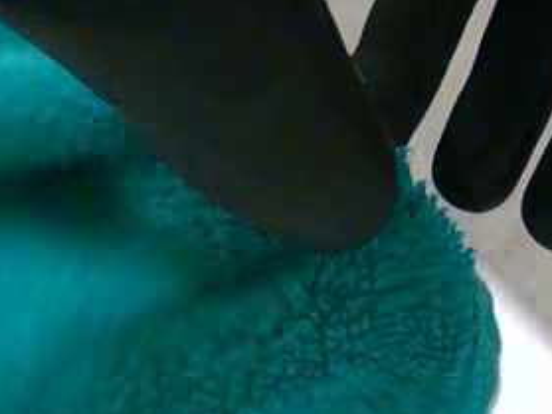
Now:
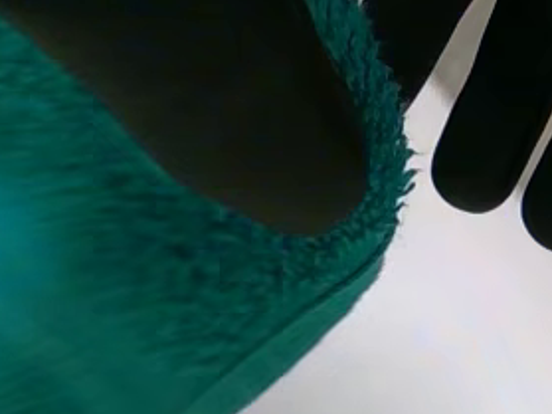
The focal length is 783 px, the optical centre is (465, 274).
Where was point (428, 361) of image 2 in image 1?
out of view
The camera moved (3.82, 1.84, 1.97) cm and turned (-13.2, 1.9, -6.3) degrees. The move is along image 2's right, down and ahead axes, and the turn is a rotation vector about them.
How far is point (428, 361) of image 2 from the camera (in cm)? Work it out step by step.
Same point in image 1: out of view, so can't triangulate
Estimated depth ≈ 50.5 cm
